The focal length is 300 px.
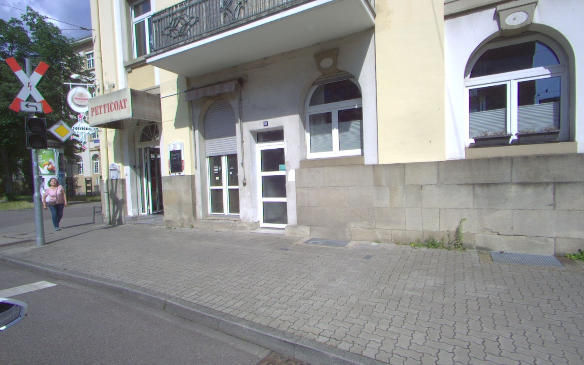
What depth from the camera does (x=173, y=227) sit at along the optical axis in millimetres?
8651

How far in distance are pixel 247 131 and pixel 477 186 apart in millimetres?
5149

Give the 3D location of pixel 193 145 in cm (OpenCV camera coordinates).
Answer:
(-283, -117, 855)

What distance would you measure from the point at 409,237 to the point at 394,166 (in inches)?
51.9

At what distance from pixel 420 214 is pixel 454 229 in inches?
24.2

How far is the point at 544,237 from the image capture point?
4.71m

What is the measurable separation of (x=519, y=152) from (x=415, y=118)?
1.74 meters

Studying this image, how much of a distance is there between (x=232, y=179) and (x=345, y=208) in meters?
3.51

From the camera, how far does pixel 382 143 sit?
5.94 meters

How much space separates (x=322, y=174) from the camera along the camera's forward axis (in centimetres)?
647

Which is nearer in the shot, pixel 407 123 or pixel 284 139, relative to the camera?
pixel 407 123

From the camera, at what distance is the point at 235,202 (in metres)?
8.28

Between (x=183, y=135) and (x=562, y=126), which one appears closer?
(x=562, y=126)

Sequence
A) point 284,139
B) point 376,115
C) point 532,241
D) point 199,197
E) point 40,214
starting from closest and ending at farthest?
point 532,241 < point 376,115 < point 284,139 < point 199,197 < point 40,214

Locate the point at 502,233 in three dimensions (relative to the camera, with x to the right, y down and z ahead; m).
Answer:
(3.49, 0.73, 4.97)

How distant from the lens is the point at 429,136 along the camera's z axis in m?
5.50

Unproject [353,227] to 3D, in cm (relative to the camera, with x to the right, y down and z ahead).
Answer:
(126, 79, 621)

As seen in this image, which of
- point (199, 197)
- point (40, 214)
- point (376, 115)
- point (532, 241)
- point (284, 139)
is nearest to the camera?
point (532, 241)

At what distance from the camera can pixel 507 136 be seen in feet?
16.4

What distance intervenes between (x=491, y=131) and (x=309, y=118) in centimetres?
367

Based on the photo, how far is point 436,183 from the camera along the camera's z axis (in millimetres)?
5387

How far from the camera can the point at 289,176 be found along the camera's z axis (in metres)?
7.08

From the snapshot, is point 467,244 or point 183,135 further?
point 183,135
